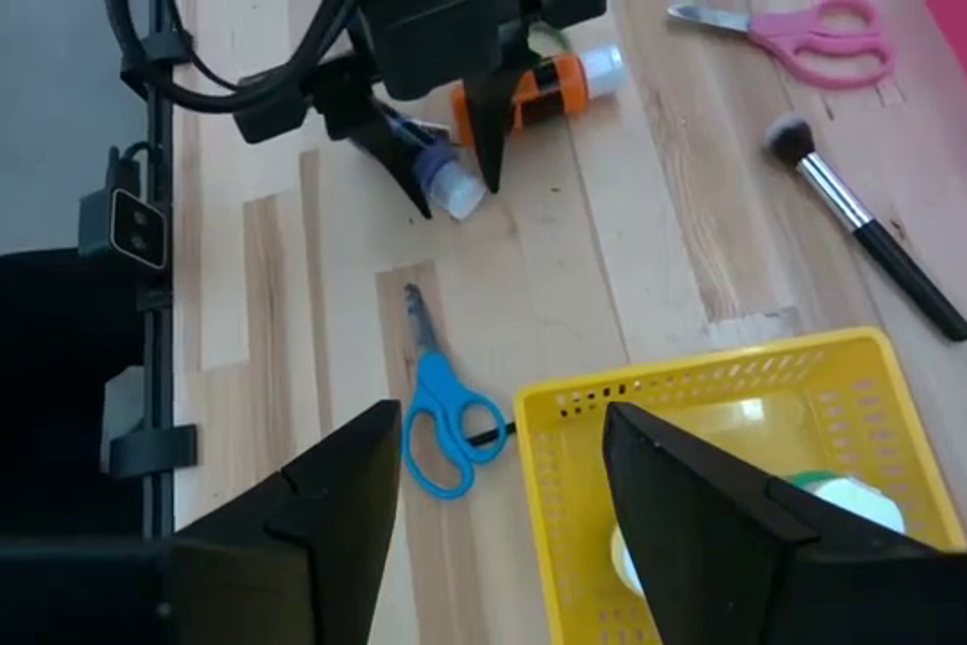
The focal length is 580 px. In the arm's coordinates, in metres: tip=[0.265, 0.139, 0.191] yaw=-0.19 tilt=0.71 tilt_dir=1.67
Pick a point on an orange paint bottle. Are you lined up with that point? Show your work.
Orange paint bottle: at (570, 79)
Going straight down, the gripper lands at: (564, 481)
Error right in the picture ≈ 0.017 m
Error up in the picture ≈ 0.220 m
Picture right, in the arm's axes = (cos(yaw), sin(yaw)) = (cos(-0.19), sin(-0.19)) = (0.982, -0.189)
Picture up, in the arm's axes = (-sin(yaw), cos(yaw)) = (0.189, 0.982)
Move = error right · picture right + error up · picture up = 0.017 · (0.982, -0.189) + 0.220 · (0.189, 0.982) = (0.058, 0.213) m
New position = tip + move = (0.265, 0.139) + (0.058, 0.213) = (0.323, 0.352) m
Length of the move = √(0.058² + 0.213²) = 0.221 m
Lined up (within 0.02 m)? 0.221 ≥ 0.02, so no
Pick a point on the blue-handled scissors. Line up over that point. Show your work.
Blue-handled scissors: at (443, 400)
Going straight down, the gripper lands at: (564, 481)
Error right in the picture ≈ -0.062 m
Error up in the picture ≈ 0.043 m
Picture right, in the arm's axes = (cos(yaw), sin(yaw)) = (cos(-0.19), sin(-0.19)) = (0.982, -0.189)
Picture up, in the arm's axes = (-sin(yaw), cos(yaw)) = (0.189, 0.982)
Move = error right · picture right + error up · picture up = -0.062 · (0.982, -0.189) + 0.043 · (0.189, 0.982) = (-0.053, 0.054) m
New position = tip + move = (0.265, 0.139) + (-0.053, 0.054) = (0.212, 0.193) m
Length of the move = √((-0.053)² + 0.054²) = 0.076 m
Already lined up (within 0.02 m)? 0.076 ≥ 0.02, so no
